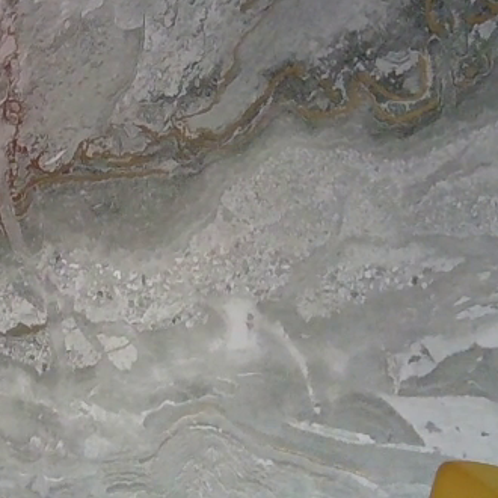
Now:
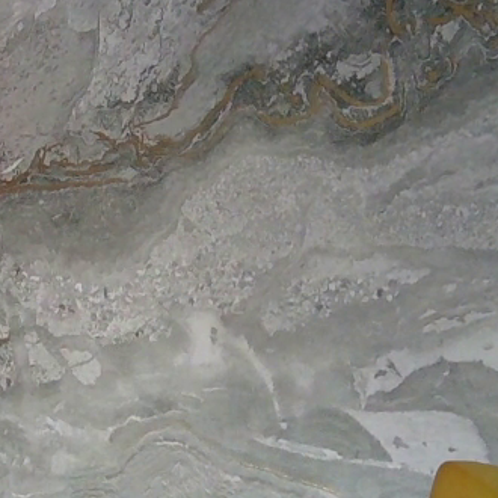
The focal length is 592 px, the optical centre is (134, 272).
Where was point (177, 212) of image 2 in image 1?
[216, 201]
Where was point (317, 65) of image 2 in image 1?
[357, 62]
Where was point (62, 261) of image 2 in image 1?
[102, 249]
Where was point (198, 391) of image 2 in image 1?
[233, 376]
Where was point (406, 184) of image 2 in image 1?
[442, 176]
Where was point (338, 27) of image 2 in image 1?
[378, 26]
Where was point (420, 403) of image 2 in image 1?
[453, 388]
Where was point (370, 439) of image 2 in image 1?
[403, 424]
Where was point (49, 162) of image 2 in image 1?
[91, 153]
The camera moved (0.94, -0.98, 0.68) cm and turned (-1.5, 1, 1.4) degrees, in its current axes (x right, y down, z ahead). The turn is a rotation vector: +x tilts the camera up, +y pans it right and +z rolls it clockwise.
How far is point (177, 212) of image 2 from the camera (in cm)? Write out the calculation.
Same point in image 1: (216, 201)
Lens distortion: small
Without the rotation = (216, 201) rotated by (1.5, -1, -1.4) degrees = (204, 184)
Shift in y = 184 − 212 = -28 px
Pixels from centre = 184 − 272 = -88 px
Depth = (focal length × move down − pixels from centre × move ahead) / shift = (592 × (-0.98) − (-88) × 0.68) / (-28) = (-580.16 − (-59.84)) / (-28) = -520.32 / (-28) = 18.6 cm
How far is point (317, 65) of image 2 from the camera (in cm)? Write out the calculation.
Same point in image 1: (357, 62)
Lens distortion: small
Without the rotation = (357, 62) rotated by (1.5, -1, -1.4) degrees = (342, 40)
Shift in x = 342 − 317 = 25 px
Pixels from centre = 342 − 134 = 208 px
Depth = (focal length × move right − pixels from centre × move ahead) / shift = (592 × 0.94 − 208 × 0.68) / 25 = (556.48 − 141.44) / 25 = 415.04 / 25 = 16.6 cm
